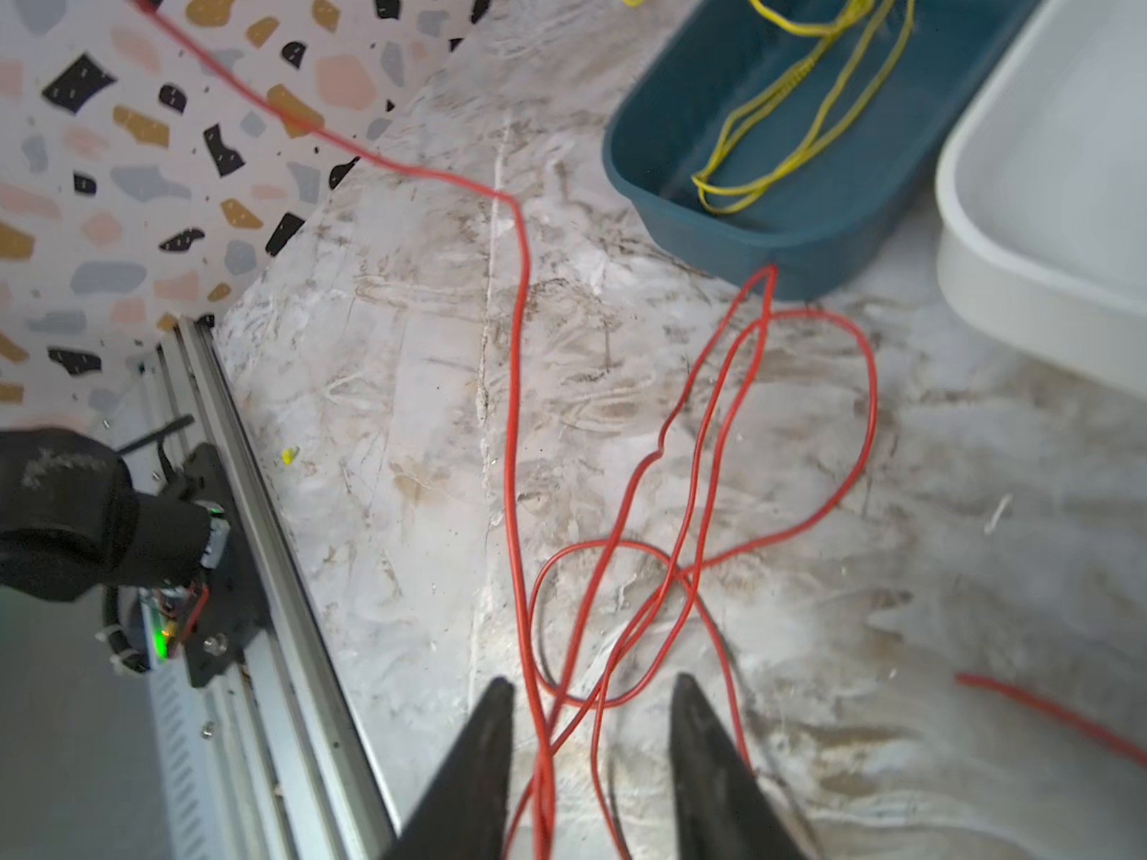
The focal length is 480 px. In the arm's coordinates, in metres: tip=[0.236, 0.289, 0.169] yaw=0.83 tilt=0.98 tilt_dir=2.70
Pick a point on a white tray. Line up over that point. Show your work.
White tray: at (1116, 163)
Where the gripper would land: (718, 685)
Offset right in the image ≈ 0.211 m
Offset up in the image ≈ 0.205 m
Image right, in the arm's axes = (cos(yaw), sin(yaw)) = (cos(0.83), sin(0.83)) = (0.675, 0.738)
Image up, in the arm's axes = (-sin(yaw), cos(yaw)) = (-0.738, 0.675)
Move = offset right * image right + offset up * image up = 0.211 * (0.675, 0.738) + 0.205 * (-0.738, 0.675) = (-0.009, 0.294) m
New position = tip + move = (0.236, 0.289) + (-0.009, 0.294) = (0.227, 0.583) m
Length of the move = sqrt((-0.009)^2 + 0.294^2) = 0.294 m
Lined up to begin with (within 0.02 m)? 0.294 >= 0.02, so no
